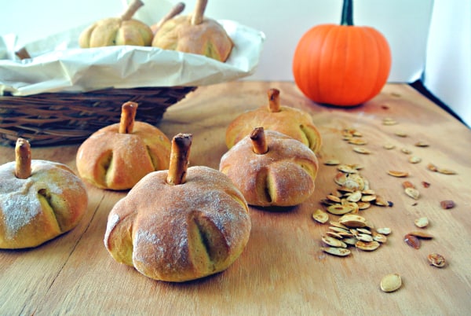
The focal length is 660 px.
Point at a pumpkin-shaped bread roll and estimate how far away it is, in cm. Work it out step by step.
Pixel: (180, 221)
Edges: (106, 246), (244, 199)
Size in pixels = sqrt((244 - 106)^2 + (246 - 199)^2) = 146 px
True size ≈ 8.2 cm
Distance from the camera = focal length * true size / size in pixels = 660 * 8.2 / 146 = 37.1 cm
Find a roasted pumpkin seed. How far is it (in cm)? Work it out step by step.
Pixel: (336, 251)
Edges: (320, 248), (350, 252)
Size in pixels = sqrt((350 - 320)^2 + (252 - 248)^2) = 30 px
True size ≈ 1.8 cm
Distance from the camera = focal length * true size / size in pixels = 660 * 1.8 / 30 = 39.6 cm
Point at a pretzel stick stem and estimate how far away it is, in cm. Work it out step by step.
Pixel: (179, 159)
Edges: (175, 184), (184, 134)
Size in pixels = sqrt((184 - 175)^2 + (184 - 134)^2) = 51 px
True size ≈ 2.9 cm
Distance from the camera = focal length * true size / size in pixels = 660 * 2.9 / 51 = 37.5 cm
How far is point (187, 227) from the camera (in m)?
0.361
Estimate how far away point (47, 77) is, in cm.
51.4
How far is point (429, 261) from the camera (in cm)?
38.8
